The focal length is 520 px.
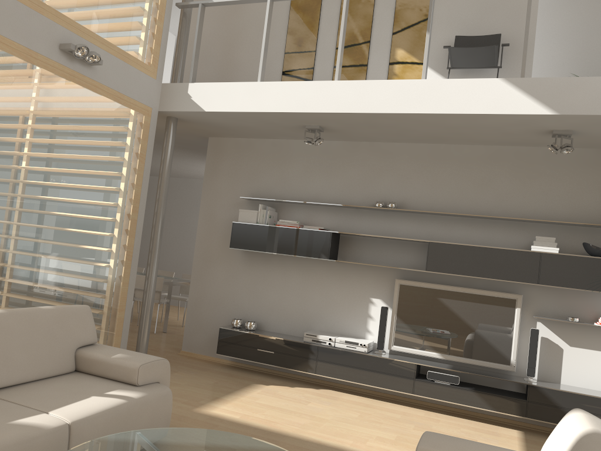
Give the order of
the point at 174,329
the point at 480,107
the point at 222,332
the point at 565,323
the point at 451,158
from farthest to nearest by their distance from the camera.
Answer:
1. the point at 174,329
2. the point at 222,332
3. the point at 451,158
4. the point at 565,323
5. the point at 480,107

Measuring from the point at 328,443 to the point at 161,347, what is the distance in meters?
3.34

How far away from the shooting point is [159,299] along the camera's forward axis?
759 cm

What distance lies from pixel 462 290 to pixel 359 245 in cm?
118

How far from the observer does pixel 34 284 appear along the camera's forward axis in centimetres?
422

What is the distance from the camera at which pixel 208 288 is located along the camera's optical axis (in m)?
6.32

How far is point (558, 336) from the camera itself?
4910mm

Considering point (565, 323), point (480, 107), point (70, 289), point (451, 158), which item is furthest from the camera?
point (451, 158)

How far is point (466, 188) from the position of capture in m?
5.34

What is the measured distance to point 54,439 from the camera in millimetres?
2520

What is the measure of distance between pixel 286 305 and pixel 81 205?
2463 millimetres

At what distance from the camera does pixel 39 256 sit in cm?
424

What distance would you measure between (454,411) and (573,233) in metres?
2.07

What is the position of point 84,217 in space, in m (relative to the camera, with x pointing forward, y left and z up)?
(4.66, 1.93, 0.07)

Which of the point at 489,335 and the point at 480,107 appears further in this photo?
the point at 489,335

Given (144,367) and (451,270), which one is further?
(451,270)

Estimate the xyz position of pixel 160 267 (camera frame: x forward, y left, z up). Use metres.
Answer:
(11.12, 2.99, -0.90)

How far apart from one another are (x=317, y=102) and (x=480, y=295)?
8.04 ft

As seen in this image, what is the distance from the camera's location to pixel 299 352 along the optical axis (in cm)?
551

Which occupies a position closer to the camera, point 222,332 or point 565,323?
point 565,323

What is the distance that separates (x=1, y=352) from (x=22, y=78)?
2122 millimetres

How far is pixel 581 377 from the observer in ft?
15.8

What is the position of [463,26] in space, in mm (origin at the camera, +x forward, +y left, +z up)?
(5502, -1728, 2100)
